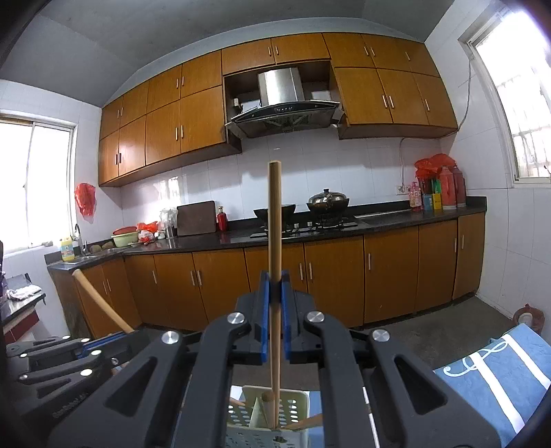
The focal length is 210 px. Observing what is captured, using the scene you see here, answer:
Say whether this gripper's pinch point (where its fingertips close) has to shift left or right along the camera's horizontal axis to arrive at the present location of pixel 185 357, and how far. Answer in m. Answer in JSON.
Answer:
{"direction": "left", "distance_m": 0.035}

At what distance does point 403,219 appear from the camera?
1.274 m

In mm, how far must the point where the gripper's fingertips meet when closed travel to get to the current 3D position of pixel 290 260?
1192

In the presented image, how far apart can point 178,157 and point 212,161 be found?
0.364m

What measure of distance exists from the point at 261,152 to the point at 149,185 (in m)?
1.283

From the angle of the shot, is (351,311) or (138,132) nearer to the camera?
(351,311)

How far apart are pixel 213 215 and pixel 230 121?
2.809ft

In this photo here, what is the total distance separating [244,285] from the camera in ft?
4.454

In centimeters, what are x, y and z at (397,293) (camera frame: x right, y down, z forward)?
(85.2, 47.3, 123.3)

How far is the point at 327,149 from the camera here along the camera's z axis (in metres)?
1.738

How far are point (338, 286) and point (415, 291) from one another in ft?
1.971

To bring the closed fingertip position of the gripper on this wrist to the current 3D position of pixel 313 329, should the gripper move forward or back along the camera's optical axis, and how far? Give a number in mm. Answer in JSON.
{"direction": "back", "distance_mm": 56}

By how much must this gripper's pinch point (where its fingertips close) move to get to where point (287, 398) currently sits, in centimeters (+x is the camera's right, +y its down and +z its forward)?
(1.5, 17.3, 6.1)

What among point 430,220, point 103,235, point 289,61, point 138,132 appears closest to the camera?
point 430,220

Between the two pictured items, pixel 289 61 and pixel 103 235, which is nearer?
pixel 289 61

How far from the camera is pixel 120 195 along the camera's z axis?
2.078 meters

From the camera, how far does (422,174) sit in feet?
4.957

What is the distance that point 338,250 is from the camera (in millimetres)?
1257

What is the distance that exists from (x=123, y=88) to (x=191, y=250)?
208.9 cm

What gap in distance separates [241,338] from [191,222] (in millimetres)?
1980

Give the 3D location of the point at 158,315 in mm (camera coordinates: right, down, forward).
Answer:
(-995, 780, 1504)

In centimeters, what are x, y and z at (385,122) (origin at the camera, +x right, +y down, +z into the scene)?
(83.7, -77.3, 130.3)

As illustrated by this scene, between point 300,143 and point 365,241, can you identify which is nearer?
point 365,241

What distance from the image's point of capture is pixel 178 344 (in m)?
0.063

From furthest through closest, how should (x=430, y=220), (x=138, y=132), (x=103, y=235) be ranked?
(x=103, y=235) > (x=138, y=132) > (x=430, y=220)

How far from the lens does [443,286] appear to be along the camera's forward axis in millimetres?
1171

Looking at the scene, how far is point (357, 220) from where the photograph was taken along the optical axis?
1524 mm
